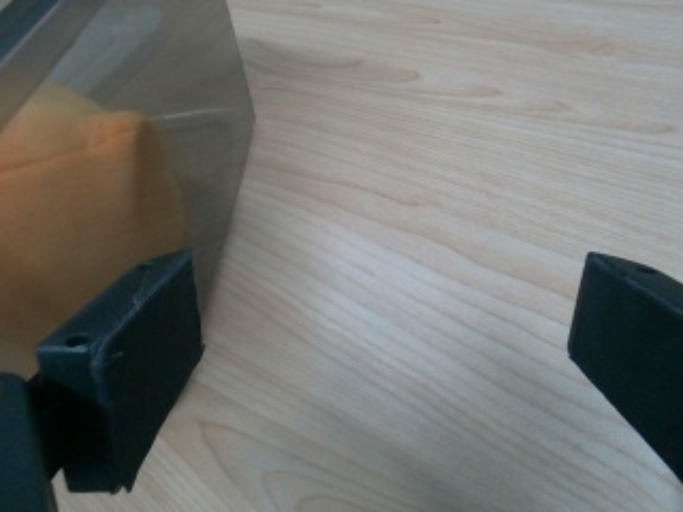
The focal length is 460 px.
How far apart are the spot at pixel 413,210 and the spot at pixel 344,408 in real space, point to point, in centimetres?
Roughly 9.6 cm.
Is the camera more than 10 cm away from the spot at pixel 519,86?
yes
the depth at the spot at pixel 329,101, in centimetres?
27.6 cm or so.
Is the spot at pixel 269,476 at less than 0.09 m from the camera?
no
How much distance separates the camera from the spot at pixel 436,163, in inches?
The camera is 9.1 in from the spot at pixel 436,163.
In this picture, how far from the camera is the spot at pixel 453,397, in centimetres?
It's 16.0 cm away.
